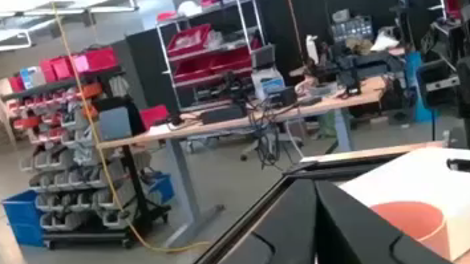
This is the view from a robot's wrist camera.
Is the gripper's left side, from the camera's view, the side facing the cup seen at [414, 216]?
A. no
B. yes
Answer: A
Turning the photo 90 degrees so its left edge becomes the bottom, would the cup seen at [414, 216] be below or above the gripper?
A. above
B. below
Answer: A
